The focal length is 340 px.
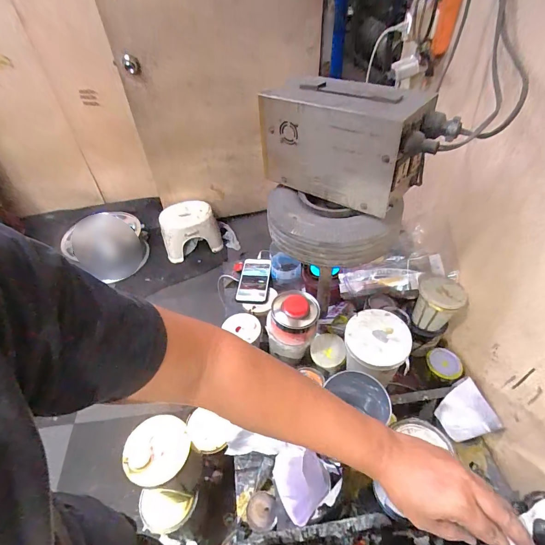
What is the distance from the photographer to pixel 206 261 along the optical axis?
2020 mm

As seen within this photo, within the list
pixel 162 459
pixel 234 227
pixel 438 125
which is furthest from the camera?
pixel 234 227

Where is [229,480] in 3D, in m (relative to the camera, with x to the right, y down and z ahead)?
(-0.145, 0.705, 1.165)

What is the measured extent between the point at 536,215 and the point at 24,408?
68.2cm

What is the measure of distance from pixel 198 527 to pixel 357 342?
3.006 ft

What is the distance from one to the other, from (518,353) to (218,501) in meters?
1.01

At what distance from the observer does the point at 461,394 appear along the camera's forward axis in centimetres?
66.7

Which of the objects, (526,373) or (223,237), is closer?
(526,373)

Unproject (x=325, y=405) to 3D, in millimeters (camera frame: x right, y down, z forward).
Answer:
(60, 151, 388)

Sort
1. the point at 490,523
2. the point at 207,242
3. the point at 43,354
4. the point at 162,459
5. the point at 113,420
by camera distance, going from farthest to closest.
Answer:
the point at 207,242, the point at 113,420, the point at 162,459, the point at 490,523, the point at 43,354

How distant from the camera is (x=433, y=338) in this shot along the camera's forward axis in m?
0.76

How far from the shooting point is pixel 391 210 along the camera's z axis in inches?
21.68

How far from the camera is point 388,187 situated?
0.51 metres

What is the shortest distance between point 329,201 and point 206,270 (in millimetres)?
1508

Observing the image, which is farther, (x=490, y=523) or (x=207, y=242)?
(x=207, y=242)

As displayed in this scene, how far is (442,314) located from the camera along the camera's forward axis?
2.325 feet

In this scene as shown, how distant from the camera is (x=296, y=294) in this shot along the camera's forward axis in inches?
28.40

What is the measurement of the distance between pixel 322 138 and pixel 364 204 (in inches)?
4.84

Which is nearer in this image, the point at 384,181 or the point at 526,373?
the point at 384,181

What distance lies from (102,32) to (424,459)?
69.21 inches

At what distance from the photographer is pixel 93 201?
6.928ft

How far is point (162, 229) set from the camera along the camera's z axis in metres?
2.00

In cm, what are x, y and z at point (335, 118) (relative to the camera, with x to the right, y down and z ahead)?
(9.2, -22.4, 49.8)
